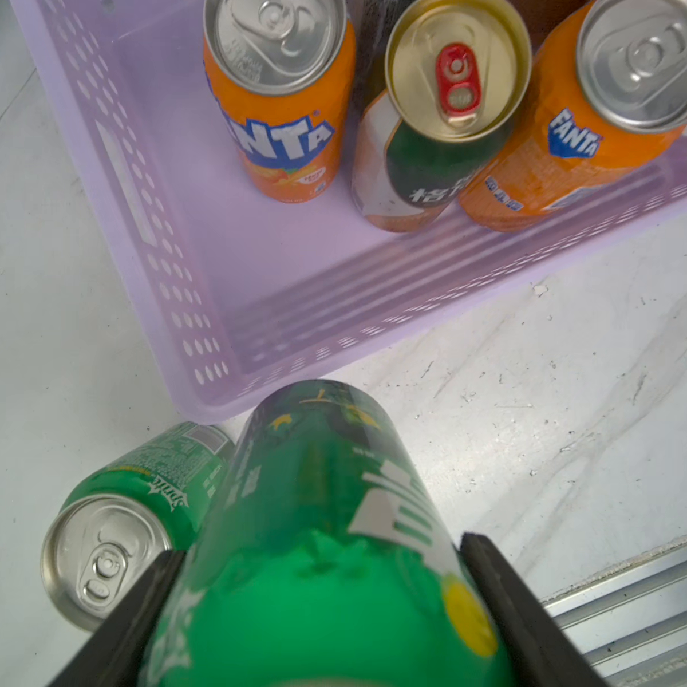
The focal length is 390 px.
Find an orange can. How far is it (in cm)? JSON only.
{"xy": [278, 46], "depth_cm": 14.6}
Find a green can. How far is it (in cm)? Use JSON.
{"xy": [324, 590], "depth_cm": 5.5}
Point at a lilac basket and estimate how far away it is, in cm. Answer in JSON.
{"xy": [271, 289], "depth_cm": 25.8}
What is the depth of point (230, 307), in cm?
25.8
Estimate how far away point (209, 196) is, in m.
0.26
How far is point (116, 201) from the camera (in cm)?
18.3
